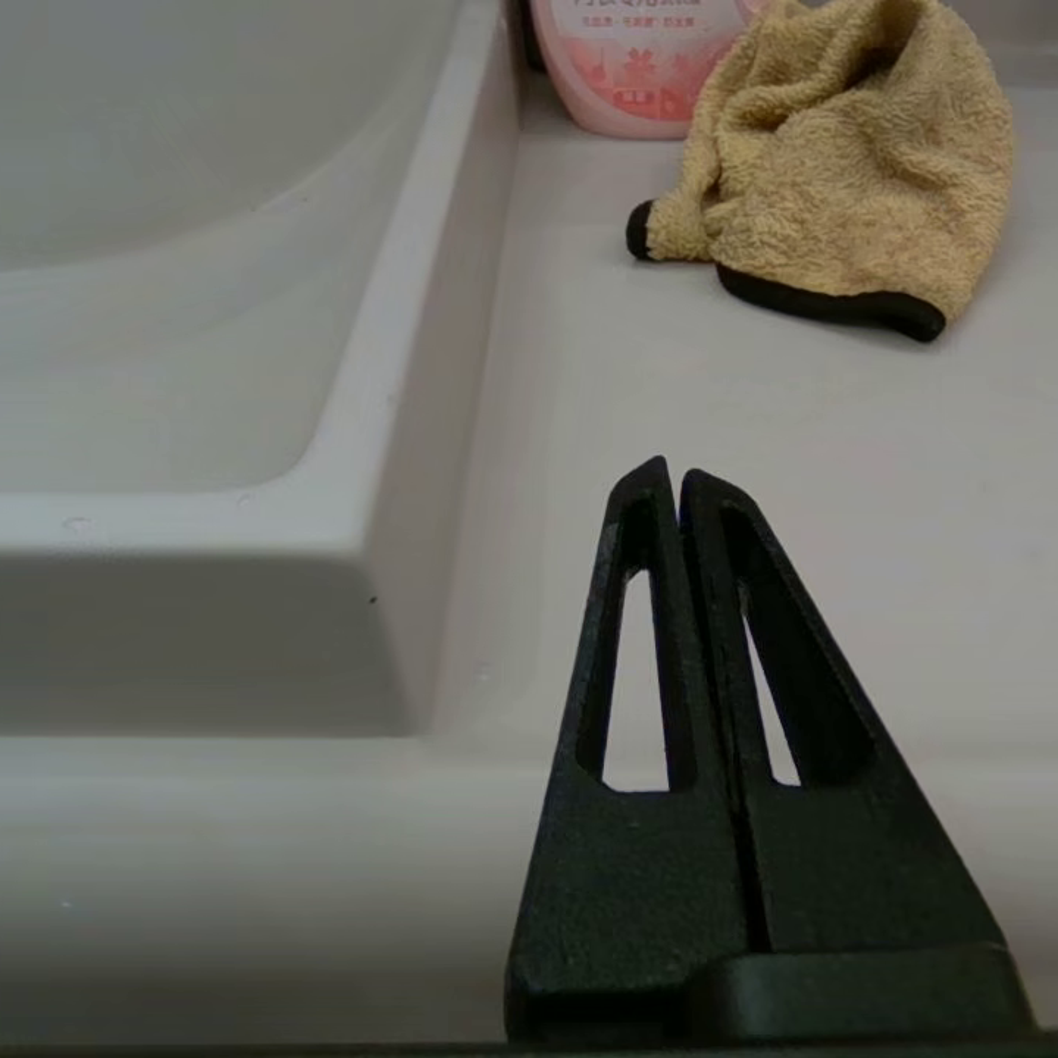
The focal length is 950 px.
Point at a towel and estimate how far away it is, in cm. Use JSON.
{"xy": [838, 196], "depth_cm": 32.4}
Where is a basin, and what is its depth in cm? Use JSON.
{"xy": [132, 207], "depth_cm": 42.8}
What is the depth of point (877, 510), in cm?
25.5
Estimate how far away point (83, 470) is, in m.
0.329
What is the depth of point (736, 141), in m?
0.342
